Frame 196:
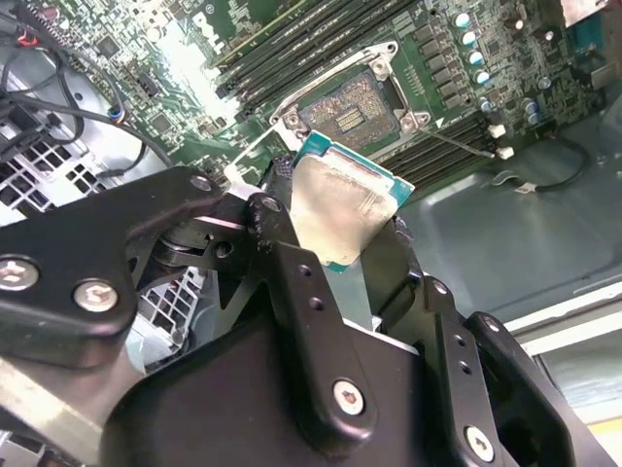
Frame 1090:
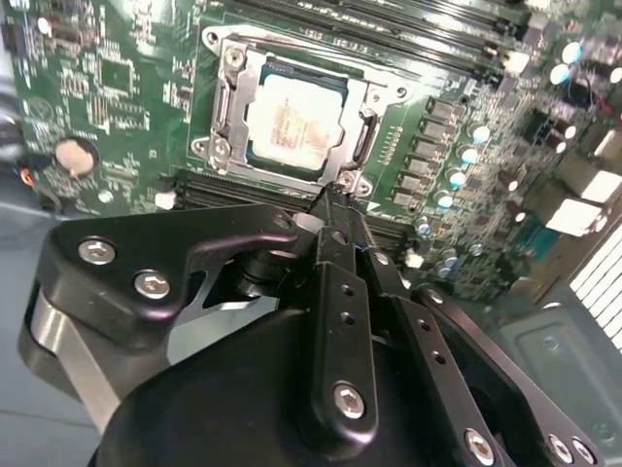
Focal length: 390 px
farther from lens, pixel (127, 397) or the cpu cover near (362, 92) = the cpu cover near (362, 92)
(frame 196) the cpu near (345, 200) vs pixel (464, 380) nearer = pixel (464, 380)
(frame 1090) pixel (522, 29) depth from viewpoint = 16.2cm
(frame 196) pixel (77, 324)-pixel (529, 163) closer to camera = pixel (77, 324)
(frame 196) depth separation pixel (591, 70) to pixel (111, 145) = 6.9cm
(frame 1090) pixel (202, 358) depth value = 6.6cm
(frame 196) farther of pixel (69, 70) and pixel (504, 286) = pixel (69, 70)
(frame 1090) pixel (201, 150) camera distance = 21.1cm
